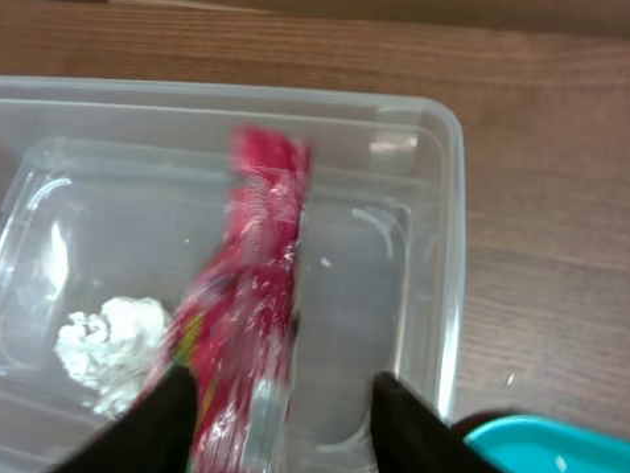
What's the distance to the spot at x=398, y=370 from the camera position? 255 millimeters.
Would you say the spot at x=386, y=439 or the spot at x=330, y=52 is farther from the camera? The spot at x=330, y=52.
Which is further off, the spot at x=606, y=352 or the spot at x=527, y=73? The spot at x=527, y=73.
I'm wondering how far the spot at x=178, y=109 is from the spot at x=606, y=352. 274 millimeters.
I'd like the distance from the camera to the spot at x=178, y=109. 228 millimeters.
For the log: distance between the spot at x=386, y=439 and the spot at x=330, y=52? 311 millimeters.
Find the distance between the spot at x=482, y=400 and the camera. 251 millimeters.
